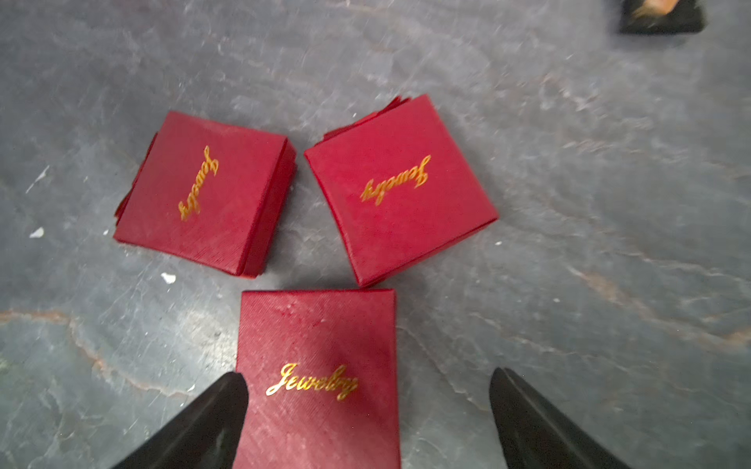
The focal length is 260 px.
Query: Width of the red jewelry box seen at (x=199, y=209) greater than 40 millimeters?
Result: yes
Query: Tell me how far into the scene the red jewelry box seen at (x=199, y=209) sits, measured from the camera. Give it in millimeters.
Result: 156 millimeters
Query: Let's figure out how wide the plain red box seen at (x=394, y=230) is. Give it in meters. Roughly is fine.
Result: 0.08 meters
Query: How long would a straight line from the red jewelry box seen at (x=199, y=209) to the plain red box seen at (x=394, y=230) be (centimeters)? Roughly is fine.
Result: 12 centimeters
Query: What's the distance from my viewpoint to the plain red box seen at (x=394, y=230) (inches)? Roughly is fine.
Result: 6 inches
